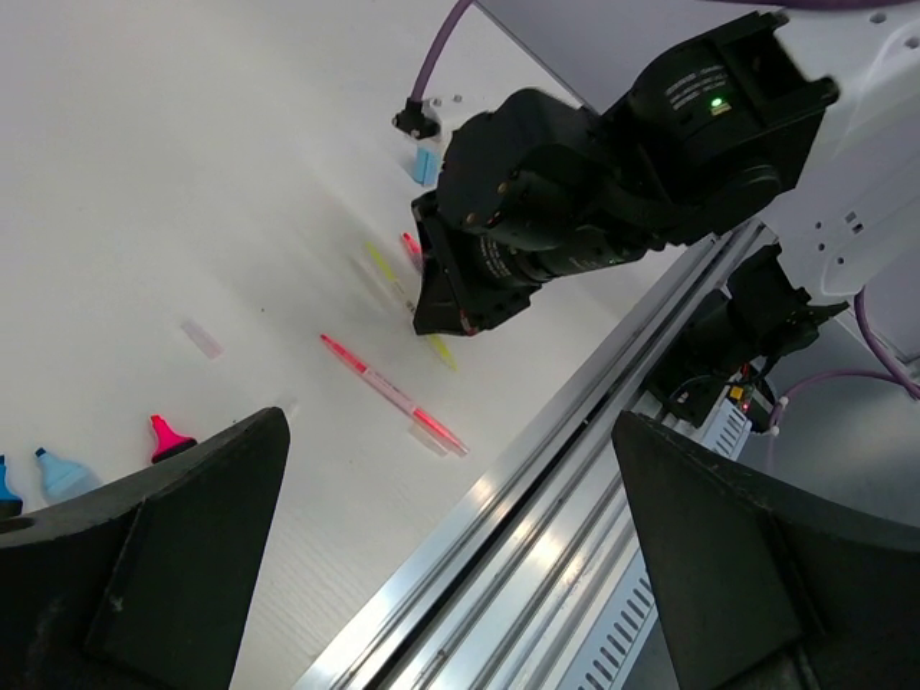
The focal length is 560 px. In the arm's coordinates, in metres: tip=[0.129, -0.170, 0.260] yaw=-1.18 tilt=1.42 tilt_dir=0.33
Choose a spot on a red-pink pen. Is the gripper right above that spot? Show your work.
Red-pink pen: at (339, 351)
Where the gripper would land: (304, 574)
Gap right in the picture ~ 0.003 m
Gap up in the picture ~ 0.162 m
Picture right, in the arm's axes = (cos(yaw), sin(yaw)) = (cos(-1.18), sin(-1.18)) = (0.381, -0.925)
Picture up, in the arm's axes = (-sin(yaw), cos(yaw)) = (0.925, 0.381)
Move = gap right * picture right + gap up * picture up = 0.003 * (0.381, -0.925) + 0.162 * (0.925, 0.381) = (0.151, 0.059) m
Target = tip + move = (0.129, -0.170) + (0.151, 0.059) = (0.280, -0.111) m
Distance to move = sqrt(0.151**2 + 0.059**2) = 0.162 m
Lined up (within 0.02 m)? 0.162 >= 0.02, so no
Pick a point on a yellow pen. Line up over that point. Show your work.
Yellow pen: at (446, 352)
Where the gripper would land: (304, 574)
Gap right in the picture ~ 0.092 m
Gap up in the picture ~ 0.183 m
Picture right, in the arm's axes = (cos(yaw), sin(yaw)) = (cos(-1.18), sin(-1.18)) = (0.381, -0.925)
Picture up, in the arm's axes = (-sin(yaw), cos(yaw)) = (0.925, 0.381)
Move = gap right * picture right + gap up * picture up = 0.092 * (0.381, -0.925) + 0.183 * (0.925, 0.381) = (0.204, -0.015) m
Target = tip + move = (0.129, -0.170) + (0.204, -0.015) = (0.333, -0.185) m
Distance to move = sqrt(0.204**2 + (-0.015)**2) = 0.205 m
Lined up already (within 0.02 m)? 0.205 >= 0.02, so no
